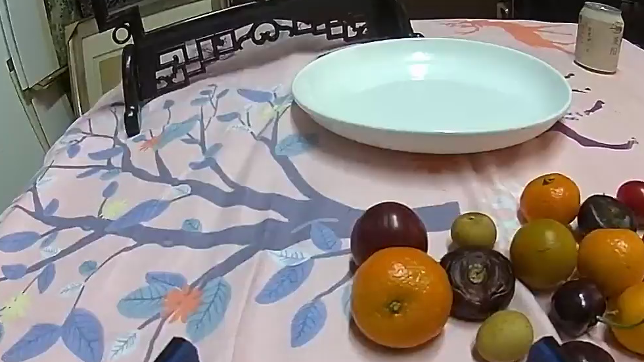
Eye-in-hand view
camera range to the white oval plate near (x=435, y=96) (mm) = 378
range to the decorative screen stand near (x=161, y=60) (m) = 0.436
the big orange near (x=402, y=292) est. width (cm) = 4.4
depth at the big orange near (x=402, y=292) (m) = 0.167
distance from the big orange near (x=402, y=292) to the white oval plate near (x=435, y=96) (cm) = 26.6
